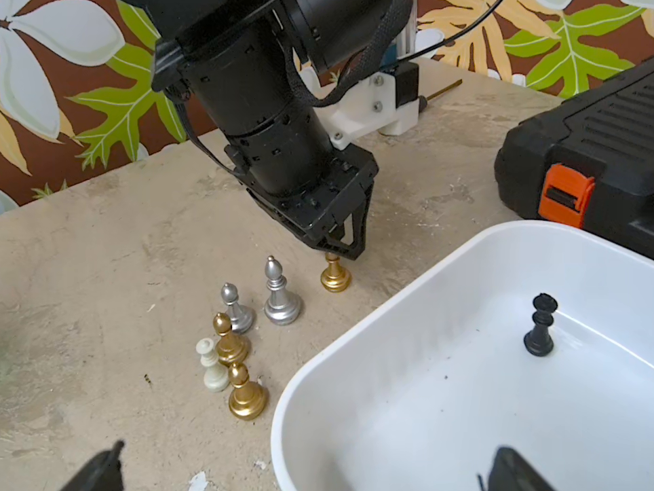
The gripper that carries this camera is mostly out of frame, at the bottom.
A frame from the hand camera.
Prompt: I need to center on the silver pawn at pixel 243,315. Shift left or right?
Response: Left.

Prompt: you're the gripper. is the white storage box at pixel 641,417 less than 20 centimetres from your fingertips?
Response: Nope.

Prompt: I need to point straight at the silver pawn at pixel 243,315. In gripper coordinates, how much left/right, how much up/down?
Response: Left by 49 millimetres, then down by 147 millimetres.

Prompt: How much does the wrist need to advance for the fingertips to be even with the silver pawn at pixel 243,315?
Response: 235 millimetres.

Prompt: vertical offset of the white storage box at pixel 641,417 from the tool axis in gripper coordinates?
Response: Down by 132 millimetres.

